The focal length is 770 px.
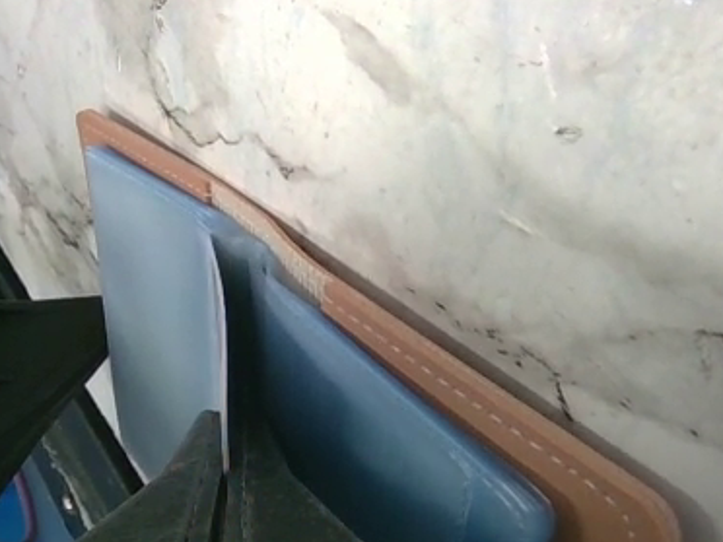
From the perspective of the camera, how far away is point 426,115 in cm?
9.9

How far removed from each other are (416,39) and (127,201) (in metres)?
0.092

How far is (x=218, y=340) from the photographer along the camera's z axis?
149 mm

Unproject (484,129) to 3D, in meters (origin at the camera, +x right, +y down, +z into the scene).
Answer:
(0.014, -0.016, 0.092)

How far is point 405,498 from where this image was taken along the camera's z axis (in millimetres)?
115

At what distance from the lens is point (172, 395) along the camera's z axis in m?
0.181

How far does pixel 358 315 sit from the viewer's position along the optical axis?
0.117 meters

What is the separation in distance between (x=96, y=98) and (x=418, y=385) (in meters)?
0.123

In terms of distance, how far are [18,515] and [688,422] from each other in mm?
509

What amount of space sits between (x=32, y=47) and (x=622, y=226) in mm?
195

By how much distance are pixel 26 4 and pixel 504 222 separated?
17.9 cm

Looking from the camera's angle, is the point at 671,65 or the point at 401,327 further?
the point at 401,327

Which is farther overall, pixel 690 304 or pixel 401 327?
pixel 401 327

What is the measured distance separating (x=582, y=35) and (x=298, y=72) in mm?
50

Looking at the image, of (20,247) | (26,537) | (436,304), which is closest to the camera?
(436,304)

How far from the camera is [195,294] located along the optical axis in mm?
156

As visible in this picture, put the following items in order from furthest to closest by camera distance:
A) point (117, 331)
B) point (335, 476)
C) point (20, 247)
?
point (20, 247), point (117, 331), point (335, 476)

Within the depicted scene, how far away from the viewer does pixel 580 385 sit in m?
0.091

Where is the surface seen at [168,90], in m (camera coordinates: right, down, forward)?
(-0.040, -0.037, 0.154)

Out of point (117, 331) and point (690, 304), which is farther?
point (117, 331)

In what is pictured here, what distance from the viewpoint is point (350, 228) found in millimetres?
118

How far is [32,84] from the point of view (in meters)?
0.230

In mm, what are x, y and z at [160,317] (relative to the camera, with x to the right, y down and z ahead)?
(-46, 11, 172)
